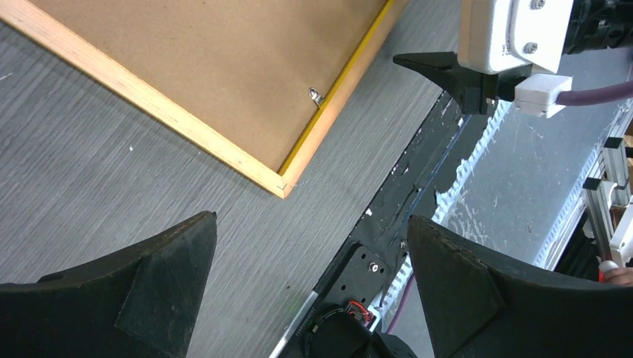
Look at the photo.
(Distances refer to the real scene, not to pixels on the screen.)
1. Work out how far point (307, 198) is from point (265, 39). A rough figure will do. Use a full sentence.
The 3D distance between point (307, 198) and point (265, 39) comes to 14cm.
2. What's the distance from my viewpoint to point (307, 198)? A rough figure will do. Use a full sentence.
In camera coordinates, point (307, 198) has a depth of 31cm.
3. distance from camera to point (139, 55)? A rough figure will do. Use a full sentence.
In this image, the depth of point (139, 55) is roughly 20cm.
